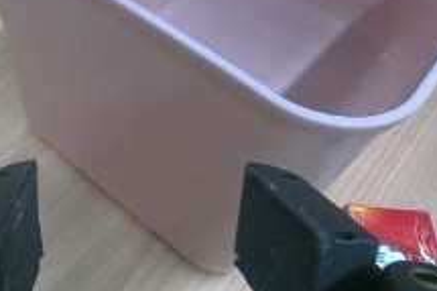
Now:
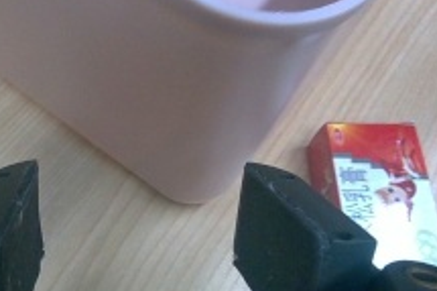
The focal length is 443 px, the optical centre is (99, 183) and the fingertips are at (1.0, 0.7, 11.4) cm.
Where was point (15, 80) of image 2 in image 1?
[52, 139]
